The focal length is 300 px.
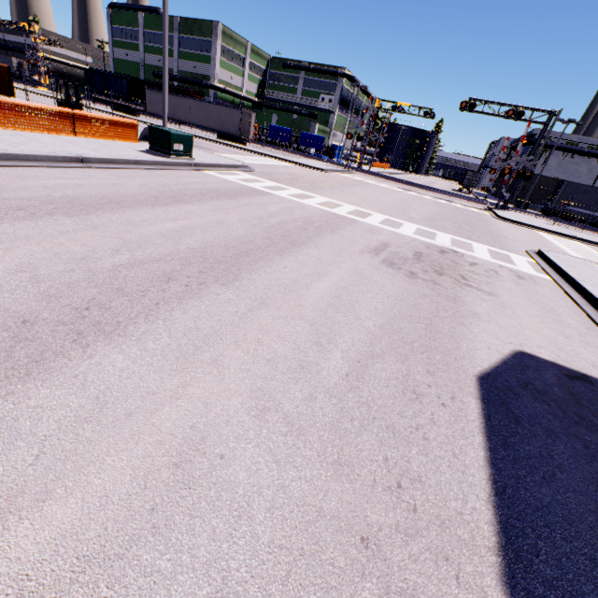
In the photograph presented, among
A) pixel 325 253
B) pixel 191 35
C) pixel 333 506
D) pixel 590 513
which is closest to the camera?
pixel 333 506

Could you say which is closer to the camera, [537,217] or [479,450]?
[479,450]

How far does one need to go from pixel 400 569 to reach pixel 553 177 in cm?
6207

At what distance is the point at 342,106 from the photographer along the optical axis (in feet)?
197

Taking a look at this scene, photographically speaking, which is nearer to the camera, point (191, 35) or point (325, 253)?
point (325, 253)

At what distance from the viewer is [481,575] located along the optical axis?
78.1 inches

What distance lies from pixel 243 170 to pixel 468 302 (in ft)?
47.3

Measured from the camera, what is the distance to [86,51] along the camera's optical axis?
72.1 meters

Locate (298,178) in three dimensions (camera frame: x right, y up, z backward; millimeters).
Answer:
(-30, 7736, -19266)

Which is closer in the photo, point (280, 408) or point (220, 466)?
point (220, 466)

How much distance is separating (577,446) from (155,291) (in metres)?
5.36

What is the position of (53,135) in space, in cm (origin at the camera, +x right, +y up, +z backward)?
(-1015, 679, -1238)

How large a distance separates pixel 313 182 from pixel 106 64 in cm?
9336

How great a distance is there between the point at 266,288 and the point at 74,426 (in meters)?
3.14

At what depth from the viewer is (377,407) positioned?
3.11 m

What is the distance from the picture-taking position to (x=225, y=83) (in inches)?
2045

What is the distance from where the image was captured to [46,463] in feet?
6.61

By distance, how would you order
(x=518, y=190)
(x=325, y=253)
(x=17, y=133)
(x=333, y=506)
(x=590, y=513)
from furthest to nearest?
(x=518, y=190) > (x=17, y=133) > (x=325, y=253) > (x=590, y=513) > (x=333, y=506)

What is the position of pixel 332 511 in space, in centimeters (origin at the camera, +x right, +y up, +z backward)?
(24, -152, -213)

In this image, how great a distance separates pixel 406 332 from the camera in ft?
15.2

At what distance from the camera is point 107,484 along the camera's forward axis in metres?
1.99

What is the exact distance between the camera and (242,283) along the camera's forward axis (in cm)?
491

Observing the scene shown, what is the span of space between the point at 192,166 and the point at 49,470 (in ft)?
47.4
